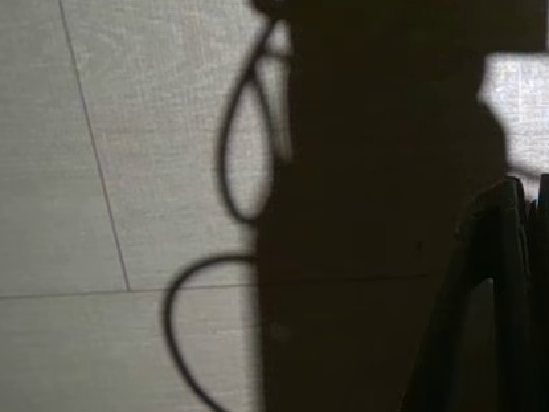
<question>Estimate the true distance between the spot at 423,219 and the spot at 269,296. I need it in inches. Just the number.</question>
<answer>4.0</answer>
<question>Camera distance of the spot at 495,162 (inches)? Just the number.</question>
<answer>17.4</answer>
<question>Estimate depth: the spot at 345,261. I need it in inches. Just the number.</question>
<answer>18.9</answer>
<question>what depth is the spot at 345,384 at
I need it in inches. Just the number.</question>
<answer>20.0</answer>
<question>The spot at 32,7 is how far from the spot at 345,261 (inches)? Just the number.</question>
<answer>8.1</answer>
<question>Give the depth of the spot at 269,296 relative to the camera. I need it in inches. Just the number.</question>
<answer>19.6</answer>
